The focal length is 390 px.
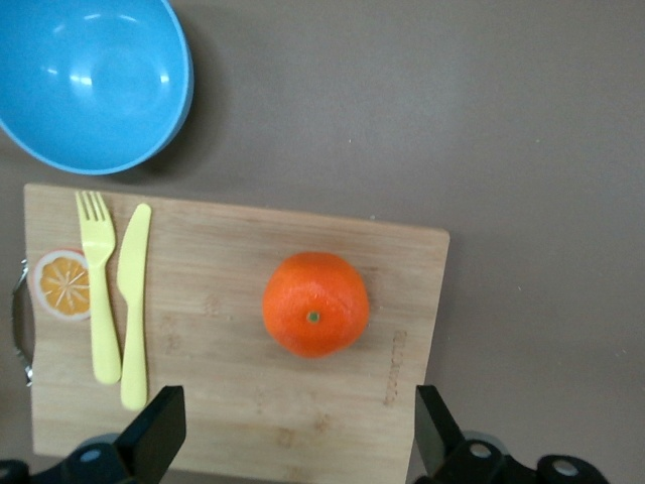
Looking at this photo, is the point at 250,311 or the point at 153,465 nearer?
the point at 153,465

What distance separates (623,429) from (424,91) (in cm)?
34.3

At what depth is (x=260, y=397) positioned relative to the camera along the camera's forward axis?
328mm

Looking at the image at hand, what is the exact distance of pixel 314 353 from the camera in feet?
0.88

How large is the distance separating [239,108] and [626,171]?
307mm

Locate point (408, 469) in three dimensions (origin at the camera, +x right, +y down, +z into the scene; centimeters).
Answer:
(7.6, 20.4, 35.4)

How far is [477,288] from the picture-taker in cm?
32.4

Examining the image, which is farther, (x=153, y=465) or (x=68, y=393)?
(x=68, y=393)

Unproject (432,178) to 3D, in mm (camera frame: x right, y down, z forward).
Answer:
(85, -53, 308)

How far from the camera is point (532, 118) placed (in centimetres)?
29.9

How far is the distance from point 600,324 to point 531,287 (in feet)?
0.23

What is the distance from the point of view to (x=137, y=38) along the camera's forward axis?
0.27 m

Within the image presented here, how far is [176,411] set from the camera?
144mm

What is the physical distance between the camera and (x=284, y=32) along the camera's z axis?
0.29 m

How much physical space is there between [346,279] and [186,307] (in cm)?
13.7

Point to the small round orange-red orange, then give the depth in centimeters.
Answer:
(314, 305), 25.3 centimeters

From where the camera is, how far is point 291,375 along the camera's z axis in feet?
1.06

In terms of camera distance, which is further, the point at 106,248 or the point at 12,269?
the point at 12,269
